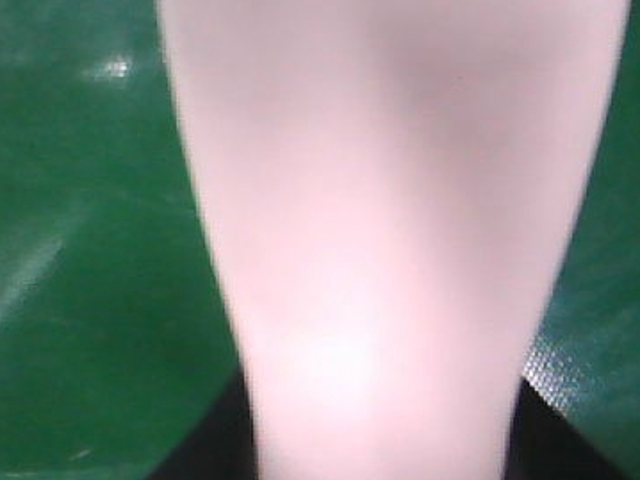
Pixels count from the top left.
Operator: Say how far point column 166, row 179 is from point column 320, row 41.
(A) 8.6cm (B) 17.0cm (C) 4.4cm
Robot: (A) 8.6cm
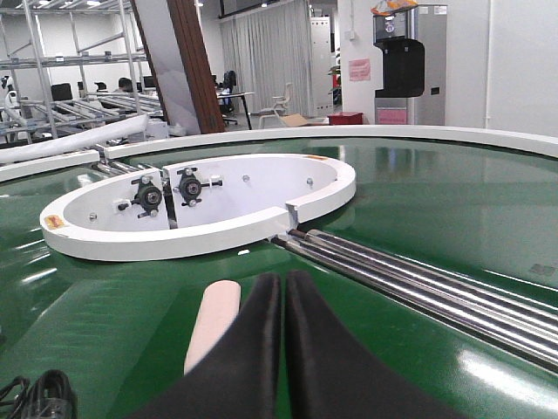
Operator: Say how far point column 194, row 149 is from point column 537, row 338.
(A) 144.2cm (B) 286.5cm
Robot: (A) 144.2cm
